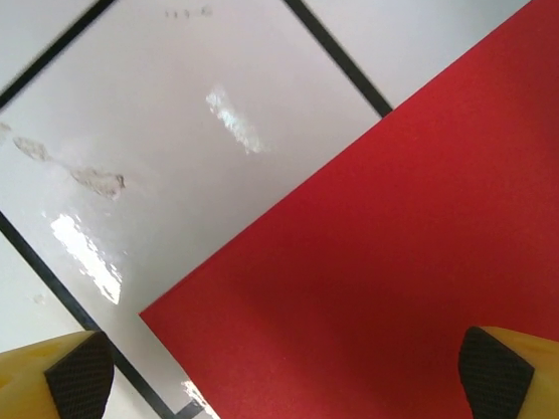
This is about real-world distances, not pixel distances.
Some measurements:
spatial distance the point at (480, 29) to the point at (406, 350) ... 3 inches
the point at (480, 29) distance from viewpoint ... 4 inches
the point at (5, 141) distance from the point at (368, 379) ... 5 inches
